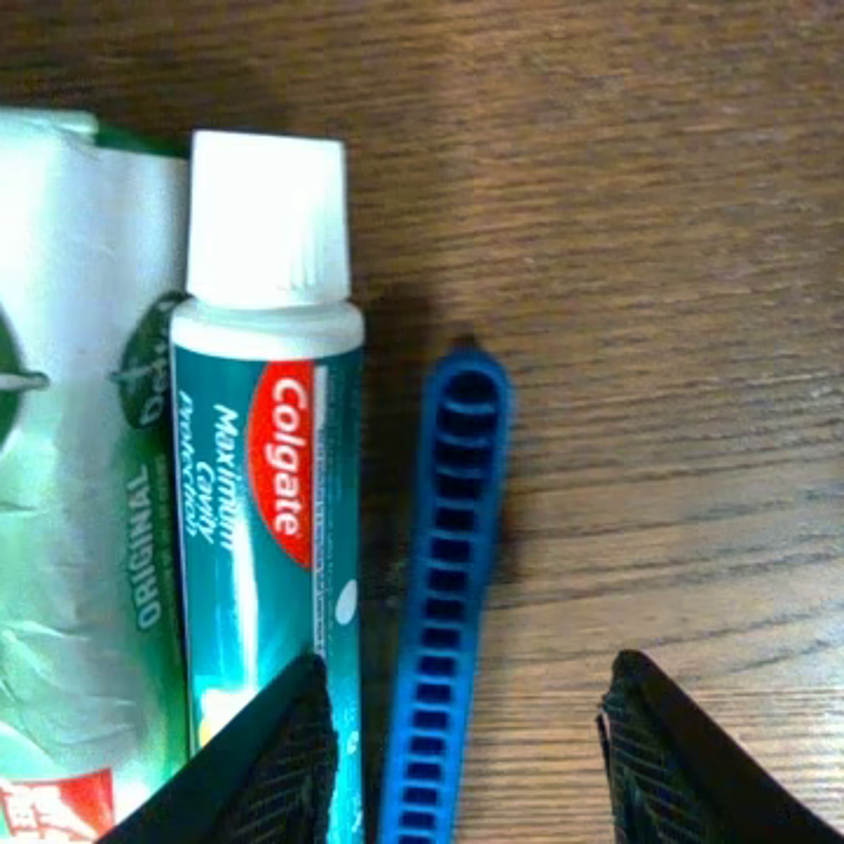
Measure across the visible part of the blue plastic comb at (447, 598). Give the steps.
Physical size ≈ 1.0 cm
Edge pixels: (410, 594), (484, 602)
Apparent size = √((484 − 410)² + (602 − 594)²) = 74 px
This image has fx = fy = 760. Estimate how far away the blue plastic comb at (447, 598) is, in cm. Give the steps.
Distance = focal length × physical size ÷ apparent size = 760 × 1.0 ÷ 74 = 10.3 cm
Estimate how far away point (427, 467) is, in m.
0.102
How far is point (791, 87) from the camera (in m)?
0.094
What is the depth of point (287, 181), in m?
0.079
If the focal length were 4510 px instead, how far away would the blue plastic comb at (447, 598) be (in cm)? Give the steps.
Distance = focal length × physical size ÷ apparent size = 4510 × 1.0 ÷ 74 = 60.9 cm
